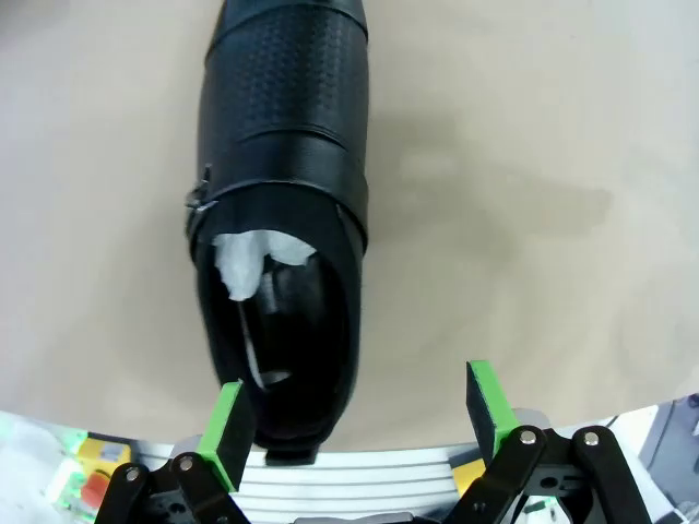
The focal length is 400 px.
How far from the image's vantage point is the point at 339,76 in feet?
0.52

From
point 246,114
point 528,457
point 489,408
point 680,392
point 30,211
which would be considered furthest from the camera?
point 680,392

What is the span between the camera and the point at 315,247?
0.431 ft

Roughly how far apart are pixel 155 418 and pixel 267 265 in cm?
20.0

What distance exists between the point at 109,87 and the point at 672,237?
1.383 feet

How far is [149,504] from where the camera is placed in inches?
3.22

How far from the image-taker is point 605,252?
24.4cm

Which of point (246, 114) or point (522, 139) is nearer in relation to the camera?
point (246, 114)

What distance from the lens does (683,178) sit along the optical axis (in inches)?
9.11

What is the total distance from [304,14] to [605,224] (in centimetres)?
23.3

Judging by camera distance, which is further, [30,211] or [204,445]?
[30,211]

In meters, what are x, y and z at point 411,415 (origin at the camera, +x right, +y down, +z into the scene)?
(0.043, 0.106, 0.271)

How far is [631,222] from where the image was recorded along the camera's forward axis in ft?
0.78

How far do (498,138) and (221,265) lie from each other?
175 mm

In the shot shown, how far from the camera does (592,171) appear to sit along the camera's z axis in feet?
0.75

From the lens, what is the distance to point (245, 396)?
5.16 inches

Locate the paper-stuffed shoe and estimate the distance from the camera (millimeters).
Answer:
(286, 197), 132 millimeters

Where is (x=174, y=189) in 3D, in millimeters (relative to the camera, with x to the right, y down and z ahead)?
(-107, -47, 218)
